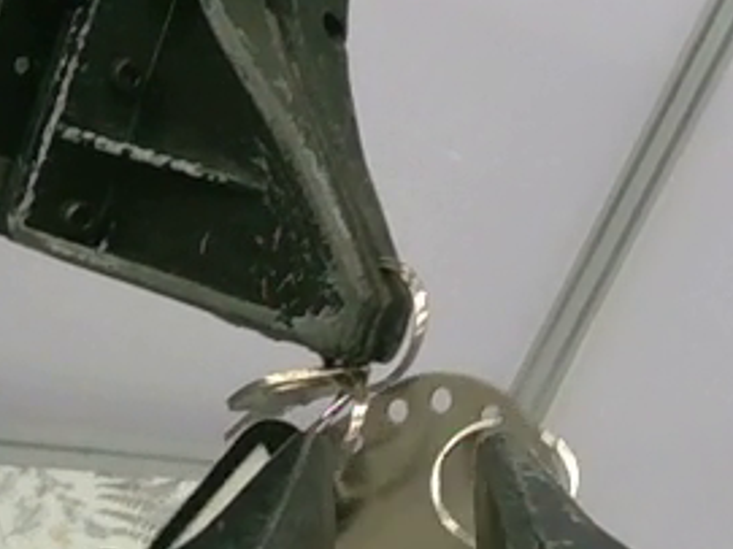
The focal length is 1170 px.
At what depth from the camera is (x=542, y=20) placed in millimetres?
942

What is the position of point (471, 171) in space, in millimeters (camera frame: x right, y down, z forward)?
(89, -85, 984)

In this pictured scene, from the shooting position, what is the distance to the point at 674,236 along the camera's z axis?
1021mm

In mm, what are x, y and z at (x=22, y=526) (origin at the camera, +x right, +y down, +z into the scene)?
(-220, 162, 753)

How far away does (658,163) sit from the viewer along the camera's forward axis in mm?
1033

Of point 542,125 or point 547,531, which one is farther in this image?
point 542,125

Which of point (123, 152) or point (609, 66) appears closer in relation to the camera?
point (123, 152)

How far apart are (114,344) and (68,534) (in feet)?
0.635

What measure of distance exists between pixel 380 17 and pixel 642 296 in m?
0.356

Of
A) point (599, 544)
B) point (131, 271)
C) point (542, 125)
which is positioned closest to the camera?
point (599, 544)

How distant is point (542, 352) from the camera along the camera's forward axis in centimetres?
110.4

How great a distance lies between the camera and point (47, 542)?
0.747 metres

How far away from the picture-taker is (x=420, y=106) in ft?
3.063

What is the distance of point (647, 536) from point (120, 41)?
2.790 ft

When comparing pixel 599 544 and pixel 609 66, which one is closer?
pixel 599 544

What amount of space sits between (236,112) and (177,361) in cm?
74.6

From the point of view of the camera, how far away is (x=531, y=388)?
111.2cm

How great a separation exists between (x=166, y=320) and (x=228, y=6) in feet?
2.397

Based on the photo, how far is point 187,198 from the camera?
0.223m

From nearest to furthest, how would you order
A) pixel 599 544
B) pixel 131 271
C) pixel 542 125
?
pixel 599 544 < pixel 131 271 < pixel 542 125

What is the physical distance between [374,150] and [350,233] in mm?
740

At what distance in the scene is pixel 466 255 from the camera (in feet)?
3.335

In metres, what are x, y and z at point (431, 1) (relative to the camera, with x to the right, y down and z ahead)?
(0.050, -0.206, 0.893)
